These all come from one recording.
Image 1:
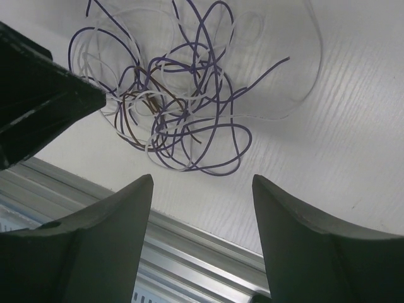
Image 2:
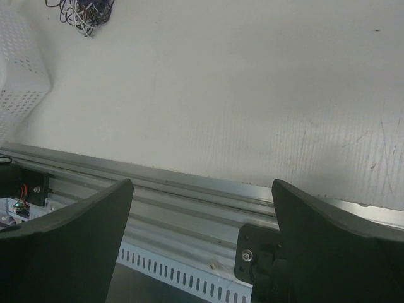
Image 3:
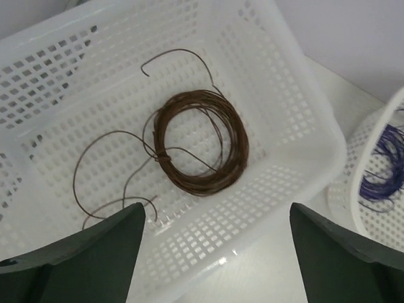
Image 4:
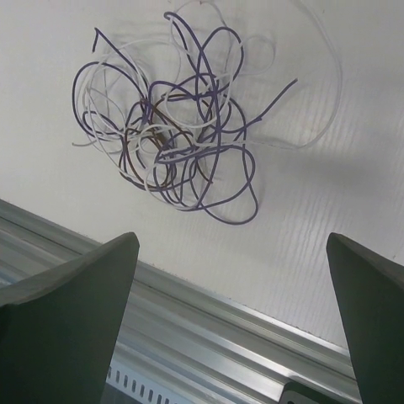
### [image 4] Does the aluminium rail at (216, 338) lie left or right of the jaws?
left

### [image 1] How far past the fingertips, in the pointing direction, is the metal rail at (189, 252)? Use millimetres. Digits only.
12

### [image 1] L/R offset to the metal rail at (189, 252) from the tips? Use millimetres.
14 to the left

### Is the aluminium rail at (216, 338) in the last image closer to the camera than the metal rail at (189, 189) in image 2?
Yes.

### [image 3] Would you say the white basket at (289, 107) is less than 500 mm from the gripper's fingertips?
Yes.

